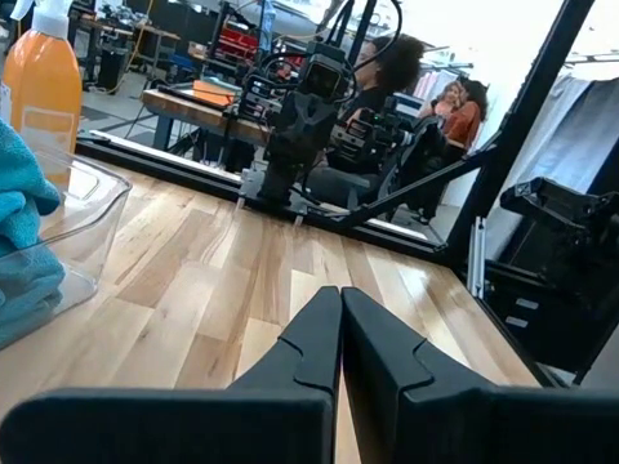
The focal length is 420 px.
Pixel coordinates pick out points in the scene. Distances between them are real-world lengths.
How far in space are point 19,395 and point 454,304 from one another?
1.853 ft

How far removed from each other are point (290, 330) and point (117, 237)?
0.479 m

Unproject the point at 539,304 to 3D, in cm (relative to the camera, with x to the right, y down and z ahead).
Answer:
(46.4, 14.7, 83.9)

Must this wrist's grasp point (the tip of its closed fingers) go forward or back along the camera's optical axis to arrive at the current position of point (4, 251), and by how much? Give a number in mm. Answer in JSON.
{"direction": "forward", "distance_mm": 157}

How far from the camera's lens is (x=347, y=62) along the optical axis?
0.617 m

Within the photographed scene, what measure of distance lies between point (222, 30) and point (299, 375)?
351.2 centimetres

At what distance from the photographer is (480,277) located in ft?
2.447

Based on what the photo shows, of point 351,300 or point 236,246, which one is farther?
point 236,246

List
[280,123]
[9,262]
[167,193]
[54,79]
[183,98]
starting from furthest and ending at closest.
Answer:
[183,98]
[167,193]
[280,123]
[54,79]
[9,262]

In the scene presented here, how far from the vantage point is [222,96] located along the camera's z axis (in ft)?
6.820

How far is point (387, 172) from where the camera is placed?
2.036 m

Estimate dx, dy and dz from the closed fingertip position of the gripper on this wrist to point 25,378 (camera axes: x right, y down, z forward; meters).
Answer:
(-0.203, 0.080, 0.170)

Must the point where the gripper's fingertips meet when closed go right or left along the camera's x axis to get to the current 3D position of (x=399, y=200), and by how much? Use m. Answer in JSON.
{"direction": "right", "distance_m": 0.154}

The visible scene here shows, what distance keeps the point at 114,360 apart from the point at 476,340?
1.467ft

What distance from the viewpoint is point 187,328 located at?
0.388 meters

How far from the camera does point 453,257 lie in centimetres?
81.6

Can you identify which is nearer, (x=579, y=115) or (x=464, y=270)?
(x=464, y=270)

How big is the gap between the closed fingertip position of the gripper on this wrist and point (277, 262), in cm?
48.0

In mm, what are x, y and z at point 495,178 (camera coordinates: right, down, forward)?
(334, -96, 750)

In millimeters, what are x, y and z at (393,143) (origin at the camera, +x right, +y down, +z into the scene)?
(399, -418, 1984)

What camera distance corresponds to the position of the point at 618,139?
1941mm

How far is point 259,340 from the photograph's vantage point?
405mm

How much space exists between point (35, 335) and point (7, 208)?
0.119 metres

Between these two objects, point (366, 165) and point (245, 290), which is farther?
point (366, 165)

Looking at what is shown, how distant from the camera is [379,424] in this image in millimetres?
72

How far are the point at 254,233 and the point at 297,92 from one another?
22.1cm

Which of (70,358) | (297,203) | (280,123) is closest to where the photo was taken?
(70,358)
